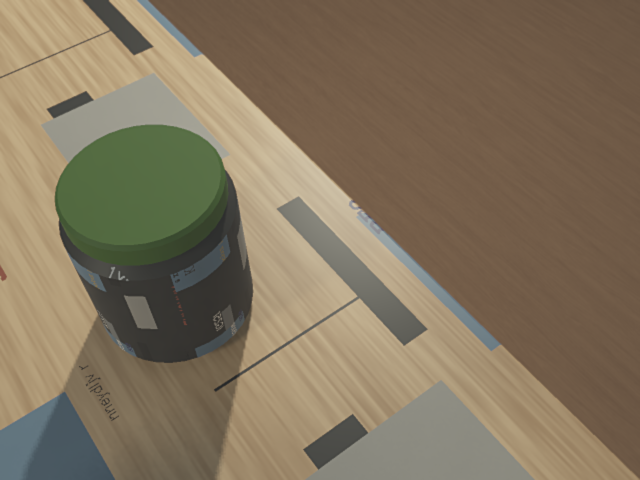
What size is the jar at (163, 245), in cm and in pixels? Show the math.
True span ≈ 12.8 cm
Edge pixels: (108, 134), (215, 348)
Span in pixels = √((215 - 108)² + (348 - 134)²) = 239 px
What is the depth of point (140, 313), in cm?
36.7
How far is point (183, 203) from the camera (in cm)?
34.6
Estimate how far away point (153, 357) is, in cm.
40.3
